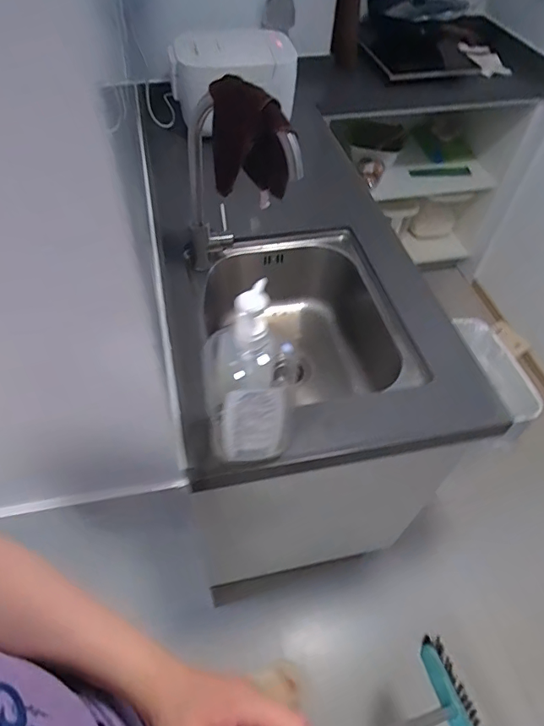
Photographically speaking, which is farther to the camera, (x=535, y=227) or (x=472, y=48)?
(x=535, y=227)

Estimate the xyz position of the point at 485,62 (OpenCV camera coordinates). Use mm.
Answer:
(743, -1054, 1723)

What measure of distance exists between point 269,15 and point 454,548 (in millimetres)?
1744

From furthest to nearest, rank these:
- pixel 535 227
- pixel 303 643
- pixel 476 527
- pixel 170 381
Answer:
pixel 535 227 → pixel 476 527 → pixel 303 643 → pixel 170 381

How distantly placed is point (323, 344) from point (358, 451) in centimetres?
53.1

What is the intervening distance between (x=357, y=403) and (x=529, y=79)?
149.9 centimetres

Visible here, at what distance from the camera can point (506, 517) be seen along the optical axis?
1.49m

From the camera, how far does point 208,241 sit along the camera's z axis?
101.4 centimetres

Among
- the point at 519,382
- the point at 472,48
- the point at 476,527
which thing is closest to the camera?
the point at 519,382

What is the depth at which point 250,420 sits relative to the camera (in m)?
0.62

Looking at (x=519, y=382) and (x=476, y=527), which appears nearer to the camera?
(x=519, y=382)

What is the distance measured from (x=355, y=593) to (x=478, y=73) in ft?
5.67

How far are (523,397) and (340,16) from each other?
1.30 metres

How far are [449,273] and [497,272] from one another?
0.21m

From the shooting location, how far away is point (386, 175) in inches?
76.25

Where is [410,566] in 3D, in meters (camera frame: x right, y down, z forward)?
(0.431, 0.640, 1.491)

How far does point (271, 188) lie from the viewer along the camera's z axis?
81.5 cm

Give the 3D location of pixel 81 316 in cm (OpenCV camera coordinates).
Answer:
(-24.2, -5.9, 58.7)

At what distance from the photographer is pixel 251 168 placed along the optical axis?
31.72 inches

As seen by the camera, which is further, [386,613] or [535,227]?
[535,227]

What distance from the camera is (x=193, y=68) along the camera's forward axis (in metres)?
1.23

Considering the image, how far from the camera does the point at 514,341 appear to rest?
5.877 ft

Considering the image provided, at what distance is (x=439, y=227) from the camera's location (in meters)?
2.21
